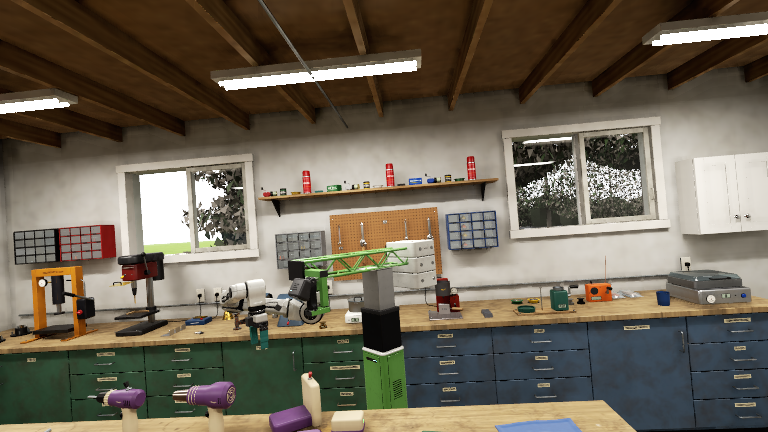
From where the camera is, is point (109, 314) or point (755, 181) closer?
point (755, 181)

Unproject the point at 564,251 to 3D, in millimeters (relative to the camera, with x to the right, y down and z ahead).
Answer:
(1535, 302, 3273)

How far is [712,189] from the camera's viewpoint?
9.822 feet

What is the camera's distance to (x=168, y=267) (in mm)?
3528

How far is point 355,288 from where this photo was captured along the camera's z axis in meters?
3.399

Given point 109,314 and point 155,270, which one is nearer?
point 155,270

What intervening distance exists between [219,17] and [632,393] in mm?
3279

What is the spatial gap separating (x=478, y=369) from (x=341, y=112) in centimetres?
236.4

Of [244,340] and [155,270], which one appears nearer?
[244,340]

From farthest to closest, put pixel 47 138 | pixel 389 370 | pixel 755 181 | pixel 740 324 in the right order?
pixel 47 138
pixel 755 181
pixel 740 324
pixel 389 370

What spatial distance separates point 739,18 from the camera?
198.8 cm

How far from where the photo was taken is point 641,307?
2691 mm

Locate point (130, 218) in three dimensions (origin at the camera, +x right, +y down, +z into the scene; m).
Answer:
(-2.354, 0.023, 3.575)

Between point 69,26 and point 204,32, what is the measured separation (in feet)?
1.896

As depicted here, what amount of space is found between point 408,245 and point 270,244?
171.1 centimetres

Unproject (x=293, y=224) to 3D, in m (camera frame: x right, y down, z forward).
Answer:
(-0.811, 0.076, 3.449)

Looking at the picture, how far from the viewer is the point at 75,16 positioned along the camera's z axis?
1.688 metres

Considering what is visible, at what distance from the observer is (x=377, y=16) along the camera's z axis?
2010mm

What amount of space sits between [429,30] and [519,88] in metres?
1.417

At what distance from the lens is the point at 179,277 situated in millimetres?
3519

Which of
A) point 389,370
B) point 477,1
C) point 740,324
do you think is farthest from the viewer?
point 740,324

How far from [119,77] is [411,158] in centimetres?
218.8

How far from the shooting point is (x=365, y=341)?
84.31 inches
